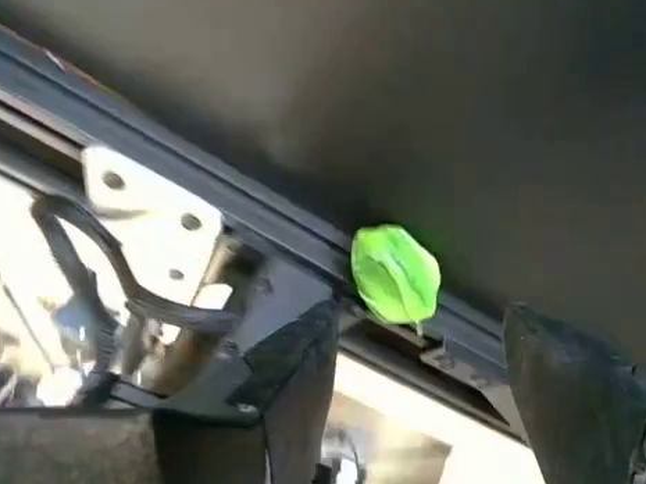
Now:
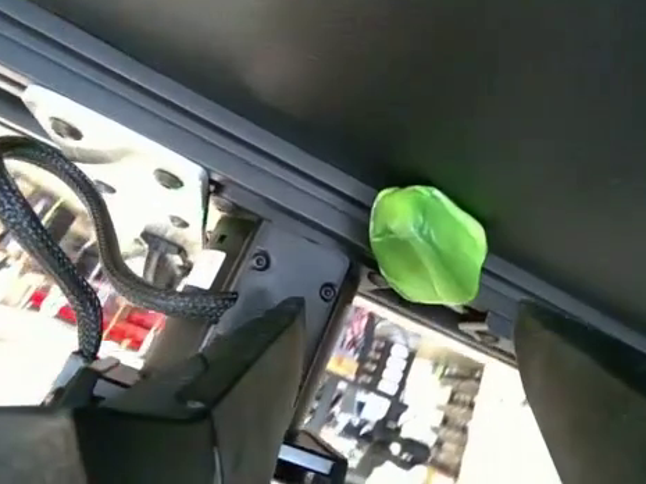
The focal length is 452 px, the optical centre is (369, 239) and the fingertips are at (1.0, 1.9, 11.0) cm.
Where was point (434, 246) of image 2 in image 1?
[403, 270]
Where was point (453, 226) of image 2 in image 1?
[416, 256]
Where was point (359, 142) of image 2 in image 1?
[337, 196]
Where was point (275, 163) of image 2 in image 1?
[274, 212]
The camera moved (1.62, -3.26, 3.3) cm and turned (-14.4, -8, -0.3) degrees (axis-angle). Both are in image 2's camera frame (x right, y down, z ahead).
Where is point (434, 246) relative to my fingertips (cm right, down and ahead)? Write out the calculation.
Same point in image 1: (403, 270)
Lens distortion: small
Corrected for the turn = (403, 270) rotated by (14.4, 8, 0.3) degrees = (469, 155)
Shift in y = 155 - 246 = -91 px
Pixels from centre = 155 - 239 = -84 px
Depth = (focal length × move down - pixels from centre × move ahead) / shift = (452 × (-3.26) - (-84) × 3.3) / (-91) = (-1473.52 - (-277.2)) / (-91) = -1196.32 / (-91) = 13.1 cm
Right of the camera = (x - centre x) × depth / focal length = (434 - 369) × 13.1 / 452 = 1.9 cm
Down from the camera = (y - centre y) × depth / focal length = (246 - 239) × 13.1 / 452 = 0.2 cm
From the fingertips = (right, down, depth) - fingertips = (1.9, 0.2, 13.1) - (1.0, 1.9, 11.0) = (0.9, -1.7, 2.1) cm
Between the fingers? no
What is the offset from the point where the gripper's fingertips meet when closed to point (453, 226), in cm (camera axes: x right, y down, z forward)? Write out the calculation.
Same point in image 1: (416, 256)
Lens distortion: small
Corrected for the turn = (416, 256) rotated by (14.4, 8, 0.3) degrees = (484, 140)
Shift in y = 140 - 226 = -86 px
Pixels from centre = 140 - 239 = -99 px
Depth = (focal length × move down - pixels from centre × move ahead) / shift = (452 × (-3.26) - (-99) × 3.3) / (-86) = (-1473.52 - (-326.7)) / (-86) = -1146.82 / (-86) = 13.3 cm
Right of the camera = (x - centre x) × depth / focal length = (453 - 369) × 13.3 / 452 = 2.5 cm
Down from the camera = (y - centre y) × depth / focal length = (226 - 239) × 13.3 / 452 = -0.4 cm
From the fingertips = (right, down, depth) - fingertips = (2.5, -0.4, 13.3) - (1.0, 1.9, 11.0) = (1.5, -2.3, 2.3) cm
Between the fingers? no
